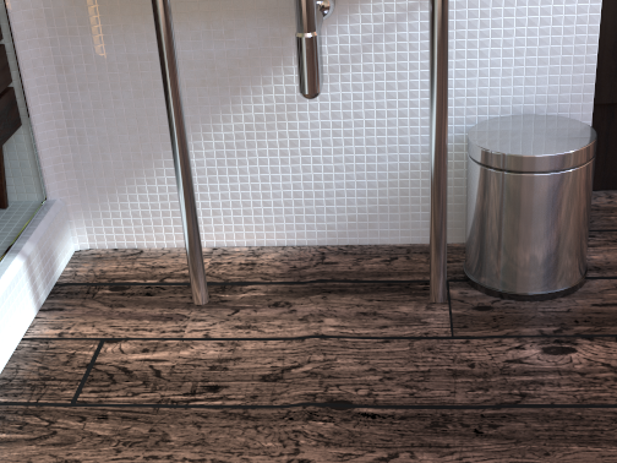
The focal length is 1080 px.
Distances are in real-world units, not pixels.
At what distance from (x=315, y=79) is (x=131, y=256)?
66cm

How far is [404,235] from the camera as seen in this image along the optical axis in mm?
2162

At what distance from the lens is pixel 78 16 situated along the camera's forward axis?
1.99 meters

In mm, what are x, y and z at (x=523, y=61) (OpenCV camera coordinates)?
(383, -302, 1976)

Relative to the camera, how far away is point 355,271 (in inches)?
81.6

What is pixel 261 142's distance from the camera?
209cm

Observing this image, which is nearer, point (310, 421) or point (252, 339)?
point (310, 421)

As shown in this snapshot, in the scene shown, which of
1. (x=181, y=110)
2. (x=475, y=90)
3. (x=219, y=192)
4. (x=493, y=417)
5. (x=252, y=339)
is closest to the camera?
(x=493, y=417)

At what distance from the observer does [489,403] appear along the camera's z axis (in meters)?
1.65

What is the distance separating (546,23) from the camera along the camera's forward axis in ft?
6.37

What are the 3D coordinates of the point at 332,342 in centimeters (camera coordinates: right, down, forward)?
(4, 19, 183)

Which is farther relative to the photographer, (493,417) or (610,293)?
(610,293)

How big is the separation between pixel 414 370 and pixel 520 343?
0.63ft

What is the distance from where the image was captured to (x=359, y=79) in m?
2.01

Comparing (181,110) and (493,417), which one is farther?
(181,110)

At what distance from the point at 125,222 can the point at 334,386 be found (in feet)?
2.25

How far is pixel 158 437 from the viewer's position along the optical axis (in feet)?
5.26

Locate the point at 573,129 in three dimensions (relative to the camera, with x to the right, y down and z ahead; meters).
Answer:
(0.45, -0.17, 1.90)

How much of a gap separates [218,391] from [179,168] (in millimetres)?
368

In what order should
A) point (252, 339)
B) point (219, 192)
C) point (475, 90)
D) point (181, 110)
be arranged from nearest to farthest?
point (181, 110), point (252, 339), point (475, 90), point (219, 192)

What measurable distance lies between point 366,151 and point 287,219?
0.22 metres

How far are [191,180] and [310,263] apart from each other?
406 mm

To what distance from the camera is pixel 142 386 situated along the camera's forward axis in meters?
1.74
